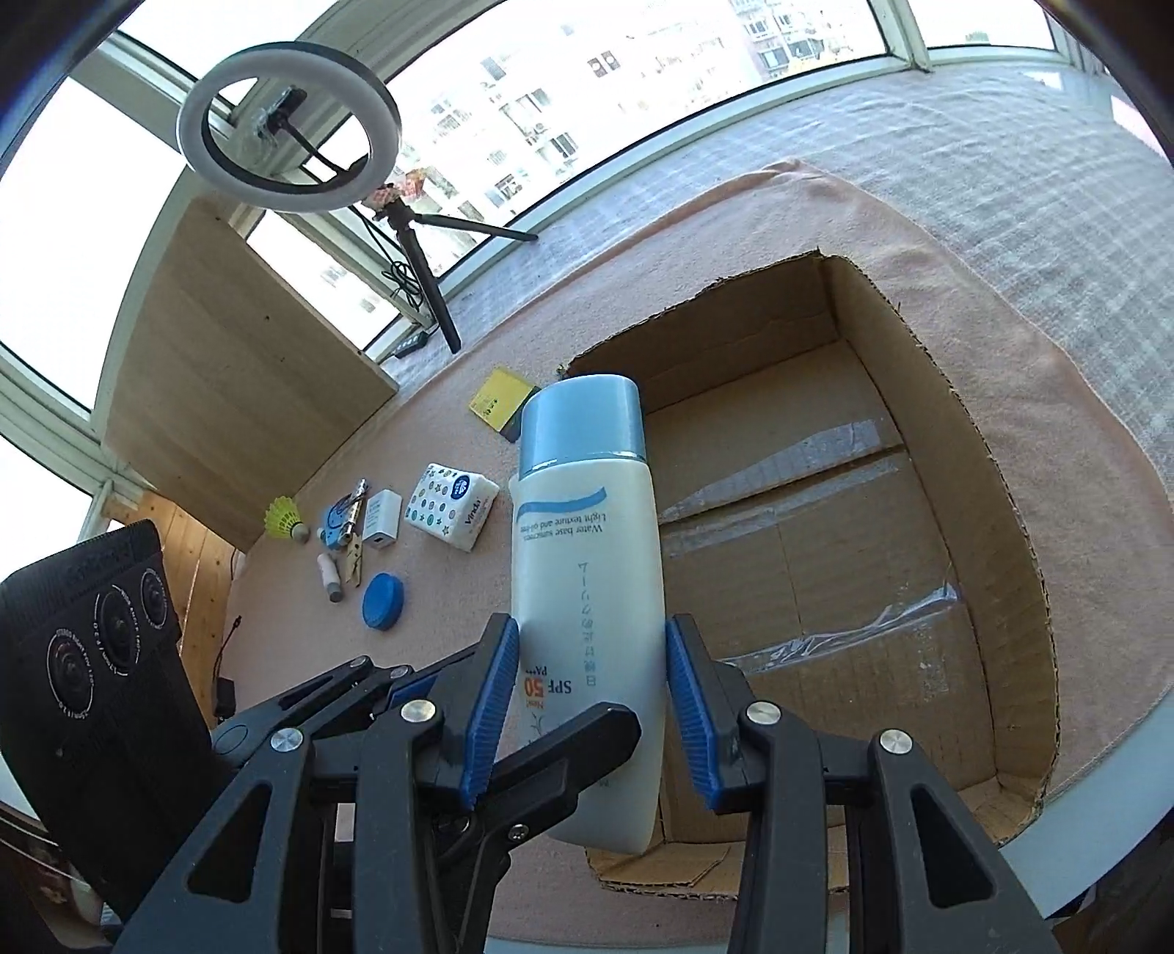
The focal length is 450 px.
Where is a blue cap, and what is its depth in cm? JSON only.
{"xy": [580, 419], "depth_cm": 13.0}
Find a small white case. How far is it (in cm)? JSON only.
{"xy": [450, 501], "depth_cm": 31.5}
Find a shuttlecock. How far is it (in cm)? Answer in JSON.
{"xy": [283, 521], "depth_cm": 51.7}
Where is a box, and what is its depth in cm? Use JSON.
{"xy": [845, 548], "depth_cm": 18.1}
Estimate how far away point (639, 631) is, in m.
0.112
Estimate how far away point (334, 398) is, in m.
0.524
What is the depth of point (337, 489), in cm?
52.3
